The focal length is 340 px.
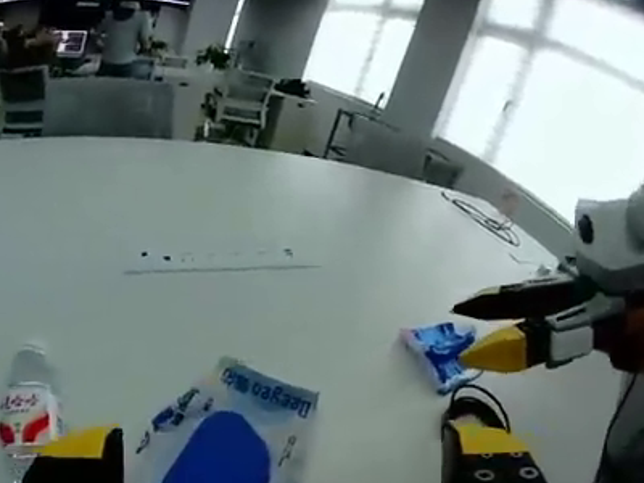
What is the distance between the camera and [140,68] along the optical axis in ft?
6.91

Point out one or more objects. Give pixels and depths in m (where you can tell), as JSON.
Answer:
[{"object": "white table", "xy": [242, 205], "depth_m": 0.644}, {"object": "blue-and-white wipes pack", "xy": [221, 472], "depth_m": 0.209}, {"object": "black cable coil", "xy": [478, 411]}, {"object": "white tabletop", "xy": [81, 205], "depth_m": 0.462}, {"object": "small blue packet", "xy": [437, 348], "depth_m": 0.416}, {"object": "small water bottle", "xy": [28, 411]}]

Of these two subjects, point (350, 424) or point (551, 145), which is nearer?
point (350, 424)

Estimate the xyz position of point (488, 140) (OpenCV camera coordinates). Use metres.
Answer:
(1.313, -0.811, 2.354)

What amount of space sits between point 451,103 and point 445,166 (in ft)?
2.18

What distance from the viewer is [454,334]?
0.50 m

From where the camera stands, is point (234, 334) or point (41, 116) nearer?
point (234, 334)

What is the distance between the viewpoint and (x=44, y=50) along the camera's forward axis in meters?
1.40

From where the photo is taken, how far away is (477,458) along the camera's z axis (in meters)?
0.08

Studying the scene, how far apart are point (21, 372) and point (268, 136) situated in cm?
336.9

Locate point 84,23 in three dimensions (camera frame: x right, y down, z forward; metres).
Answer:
(-2.012, -2.083, 2.014)

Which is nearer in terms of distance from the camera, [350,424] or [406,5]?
[350,424]

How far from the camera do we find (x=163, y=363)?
28.8cm

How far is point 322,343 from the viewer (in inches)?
15.63

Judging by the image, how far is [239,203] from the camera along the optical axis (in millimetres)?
650

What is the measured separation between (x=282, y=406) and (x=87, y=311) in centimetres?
23.4

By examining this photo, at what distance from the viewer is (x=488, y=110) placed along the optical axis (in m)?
2.33

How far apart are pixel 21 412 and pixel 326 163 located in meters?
1.11
